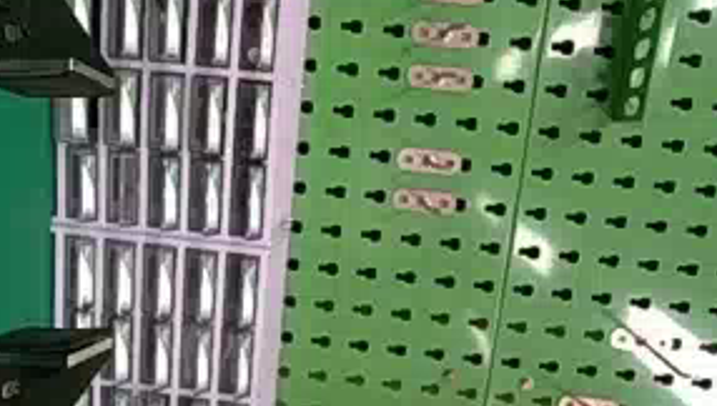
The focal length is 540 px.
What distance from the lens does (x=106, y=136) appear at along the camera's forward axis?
56.3 cm

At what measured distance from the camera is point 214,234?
1.919 feet

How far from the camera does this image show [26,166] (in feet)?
1.72

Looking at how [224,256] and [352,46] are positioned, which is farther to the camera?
[352,46]

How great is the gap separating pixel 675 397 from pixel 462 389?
1.016ft

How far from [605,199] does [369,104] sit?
0.35m

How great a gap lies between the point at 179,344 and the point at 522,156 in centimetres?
49.9

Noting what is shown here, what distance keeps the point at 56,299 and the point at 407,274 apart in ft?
1.51

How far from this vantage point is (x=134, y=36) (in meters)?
0.55

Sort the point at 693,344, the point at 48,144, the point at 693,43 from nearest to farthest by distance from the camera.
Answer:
1. the point at 48,144
2. the point at 693,43
3. the point at 693,344

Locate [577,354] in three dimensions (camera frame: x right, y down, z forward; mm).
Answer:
(317, 220, 787)

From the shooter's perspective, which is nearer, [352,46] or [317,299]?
[352,46]

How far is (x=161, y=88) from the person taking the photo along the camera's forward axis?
565 mm

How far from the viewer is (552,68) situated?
2.379ft

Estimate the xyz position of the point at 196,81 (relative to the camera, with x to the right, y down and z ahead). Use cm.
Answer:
(-17.0, -12.7, 56.3)

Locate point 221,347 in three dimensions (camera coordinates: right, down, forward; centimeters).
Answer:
(-15.4, 16.2, 60.1)

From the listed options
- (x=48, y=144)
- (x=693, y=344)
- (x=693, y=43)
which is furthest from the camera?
(x=693, y=344)

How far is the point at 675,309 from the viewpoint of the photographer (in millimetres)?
793

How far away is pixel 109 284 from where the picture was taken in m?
0.59

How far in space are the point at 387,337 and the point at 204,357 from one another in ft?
0.95

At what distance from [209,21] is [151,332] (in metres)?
0.35

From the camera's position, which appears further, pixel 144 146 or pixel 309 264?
pixel 309 264

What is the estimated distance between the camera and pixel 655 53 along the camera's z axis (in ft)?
2.09
